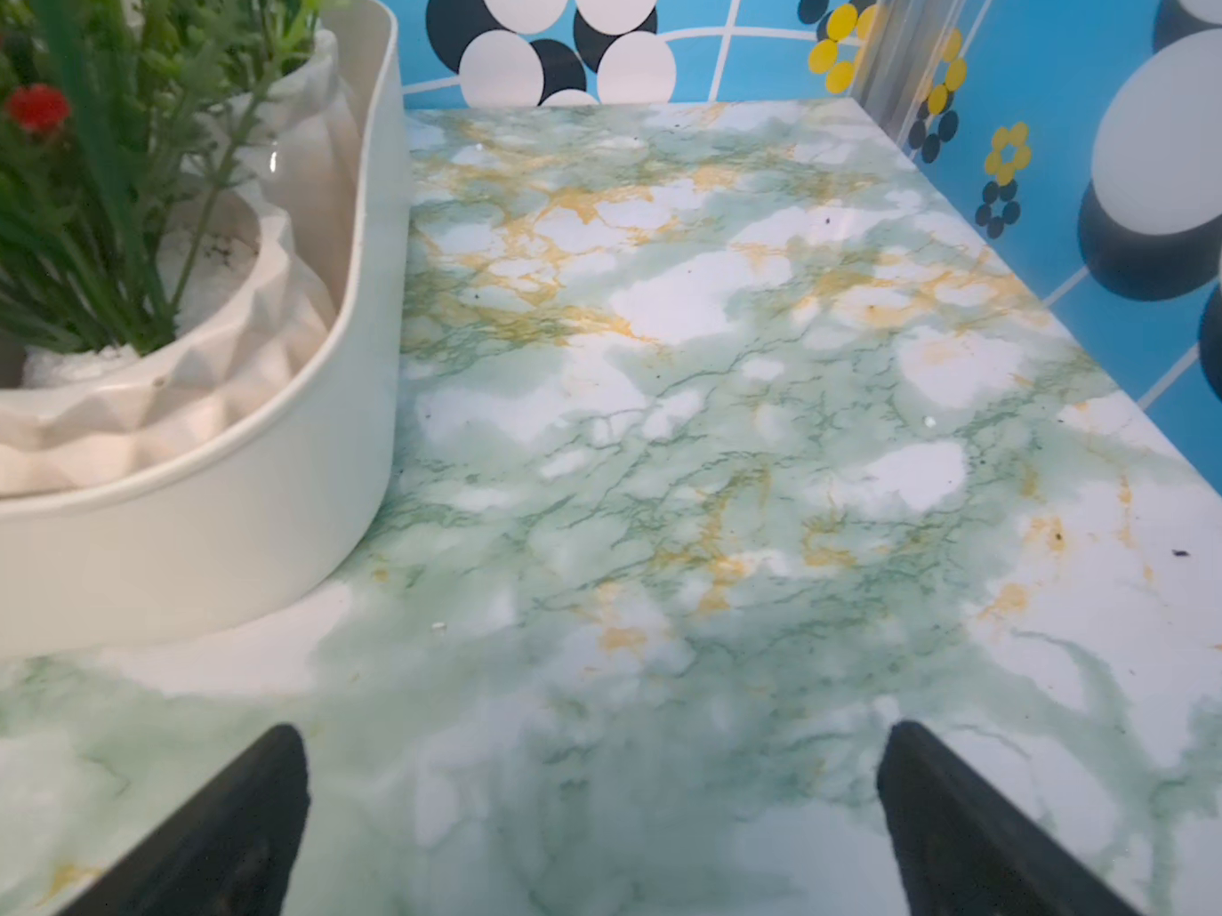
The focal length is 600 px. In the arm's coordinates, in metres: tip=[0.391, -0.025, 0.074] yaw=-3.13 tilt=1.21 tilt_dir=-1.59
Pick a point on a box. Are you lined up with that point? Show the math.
Box: at (155, 561)
Going straight down, the gripper lands at: (558, 843)
Error right in the image ≈ -0.089 m
Error up in the image ≈ 0.038 m
Image right, in the arm's axes = (cos(yaw), sin(yaw)) = (cos(-3.13), sin(-3.13)) = (-1.000, -0.012)
Image up, in the arm's axes = (-sin(yaw), cos(yaw)) = (0.012, -1.000)
Move = error right × image right + error up × image up = -0.089 × (-1.000, -0.012) + 0.038 × (0.012, -1.000) = (0.089, -0.037) m
Target = tip + move = (0.391, -0.025) + (0.089, -0.037) = (0.480, -0.062) m
Distance to move = √(0.089² + (-0.037)²) = 0.096 m
Lined up (within 0.02 m)? 0.096 ≥ 0.02, so no
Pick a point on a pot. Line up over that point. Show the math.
Pot: at (108, 413)
Going straight down, the gripper lands at: (558, 843)
Error right in the image ≈ -0.089 m
Error up in the image ≈ 0.050 m
Image right, in the arm's axes = (cos(yaw), sin(yaw)) = (cos(-3.13), sin(-3.13)) = (-1.000, -0.012)
Image up, in the arm's axes = (-sin(yaw), cos(yaw)) = (0.012, -1.000)
Move = error right × image right + error up × image up = -0.089 × (-1.000, -0.012) + 0.050 × (0.012, -1.000) = (0.090, -0.049) m
Target = tip + move = (0.391, -0.025) + (0.090, -0.049) = (0.481, -0.074) m
Distance to move = √(0.090² + (-0.049)²) = 0.102 m
Lined up to begin with (within 0.02 m)? 0.102 ≥ 0.02, so no
